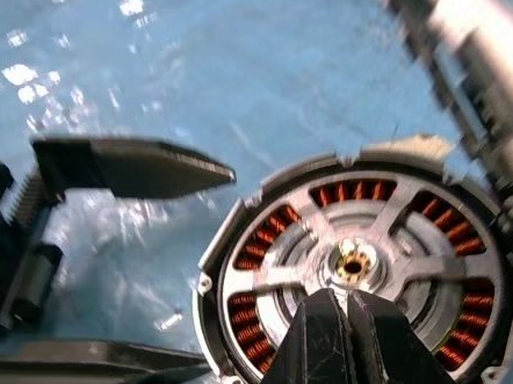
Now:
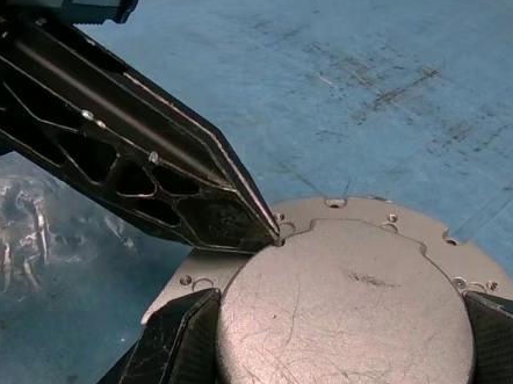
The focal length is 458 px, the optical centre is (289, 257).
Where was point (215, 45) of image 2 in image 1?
[270, 16]
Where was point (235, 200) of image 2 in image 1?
moved
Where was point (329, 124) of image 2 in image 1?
[377, 72]
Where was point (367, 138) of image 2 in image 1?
[414, 80]
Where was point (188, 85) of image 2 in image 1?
[249, 58]
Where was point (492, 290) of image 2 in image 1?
hidden
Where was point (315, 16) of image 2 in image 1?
out of view
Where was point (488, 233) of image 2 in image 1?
out of view
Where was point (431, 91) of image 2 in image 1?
hidden
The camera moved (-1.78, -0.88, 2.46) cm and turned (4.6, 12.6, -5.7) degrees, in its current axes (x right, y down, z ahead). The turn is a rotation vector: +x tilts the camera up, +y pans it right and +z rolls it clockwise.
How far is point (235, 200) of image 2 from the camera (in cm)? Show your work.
Match in image 1: it moved, so can't triangulate
Depth: about 10.1 cm
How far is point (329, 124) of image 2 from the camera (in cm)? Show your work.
Match in image 1: (377, 72)
Lens distortion: small
Without the rotation = (377, 72) rotated by (-4.6, -12.6, 5.7) degrees = (290, 121)
Parallax in x = 290 - 329 = -39 px
Pixels from centre = 290 - 289 = 1 px
Depth = (focal length * move right - pixels from centre * move ahead) / parallax = (458 * (-1.78) - 1 * 2.46) / (-39) = (-815.24 - 2.46) / (-39) = -817.7 / (-39) = 21.0 cm
